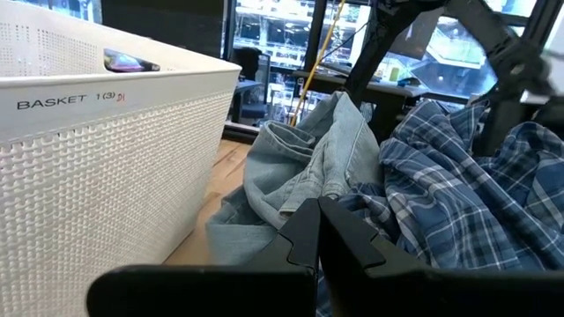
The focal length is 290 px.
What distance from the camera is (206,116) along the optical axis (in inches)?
10.81

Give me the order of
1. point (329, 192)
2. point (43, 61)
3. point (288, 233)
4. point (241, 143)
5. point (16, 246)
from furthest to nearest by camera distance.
1. point (241, 143)
2. point (43, 61)
3. point (329, 192)
4. point (16, 246)
5. point (288, 233)

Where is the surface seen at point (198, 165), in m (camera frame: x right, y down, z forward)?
(-0.093, 0.005, 0.308)

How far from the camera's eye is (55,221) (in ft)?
0.47

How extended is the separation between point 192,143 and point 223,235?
9.3cm

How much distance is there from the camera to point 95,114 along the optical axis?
0.14 metres

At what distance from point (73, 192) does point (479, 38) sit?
563 millimetres

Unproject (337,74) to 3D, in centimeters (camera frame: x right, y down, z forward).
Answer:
(21.0, -34.4, 112.1)

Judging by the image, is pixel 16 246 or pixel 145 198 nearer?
pixel 16 246

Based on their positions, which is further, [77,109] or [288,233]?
[77,109]

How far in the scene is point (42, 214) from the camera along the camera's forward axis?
13.6 centimetres

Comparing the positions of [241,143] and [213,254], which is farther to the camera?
[241,143]

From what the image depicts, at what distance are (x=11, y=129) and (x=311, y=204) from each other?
0.12m

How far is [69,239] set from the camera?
0.16 metres

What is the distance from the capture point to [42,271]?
0.15 meters

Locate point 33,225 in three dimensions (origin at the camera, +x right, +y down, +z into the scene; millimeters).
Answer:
(-118, 30, 133)

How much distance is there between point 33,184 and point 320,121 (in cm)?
32.7

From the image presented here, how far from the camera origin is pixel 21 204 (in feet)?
0.40

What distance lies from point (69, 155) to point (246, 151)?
0.56 meters

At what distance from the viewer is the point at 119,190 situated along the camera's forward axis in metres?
0.19

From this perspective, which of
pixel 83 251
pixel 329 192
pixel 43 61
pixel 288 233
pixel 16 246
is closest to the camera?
pixel 288 233

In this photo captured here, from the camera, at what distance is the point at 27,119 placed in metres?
0.11
